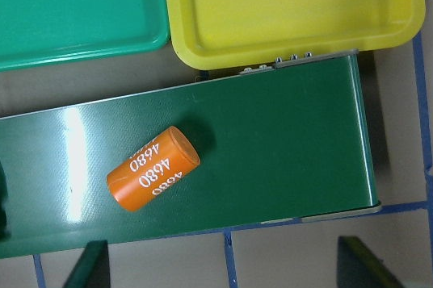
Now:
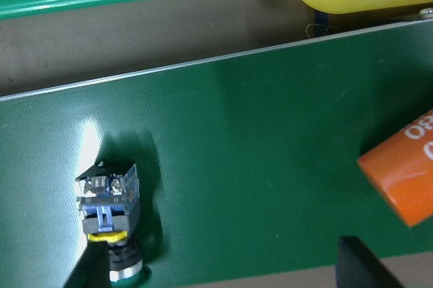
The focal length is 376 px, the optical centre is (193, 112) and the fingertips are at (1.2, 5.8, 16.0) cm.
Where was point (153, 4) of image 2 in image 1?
[96, 63]
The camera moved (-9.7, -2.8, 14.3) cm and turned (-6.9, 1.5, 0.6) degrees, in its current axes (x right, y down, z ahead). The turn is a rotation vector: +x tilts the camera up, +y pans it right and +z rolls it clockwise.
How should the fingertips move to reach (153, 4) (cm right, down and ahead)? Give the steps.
In image 1: (96, 63)
Lens distortion: small
With the camera's turn undone = (96, 63) rotated by (6.9, -1.5, -0.6) degrees = (82, 17)
Shift in x = 82 - 153 = -71 px
Pixels from centre = 82 - 193 = -111 px
Depth = (focal length * move right - pixels from centre * move ahead) / shift = (376 * (-9.7) - (-111) * 14.3) / (-71) = (-3647.2 - (-1587.3)) / (-71) = -2059.9 / (-71) = 29.0 cm
Right of the camera = (x - centre x) * depth / focal length = (153 - 193) * 29.0 / 376 = -3.1 cm
Down from the camera = (y - centre y) * depth / focal length = (4 - 112) * 29.0 / 376 = -8.3 cm
Offset = (right, down, depth) - fingertips = (-3.1, -8.3, 29.0) - (1.2, 5.8, 16.0) = (-4.3, -14.1, 13.0) cm
Between the fingers? no
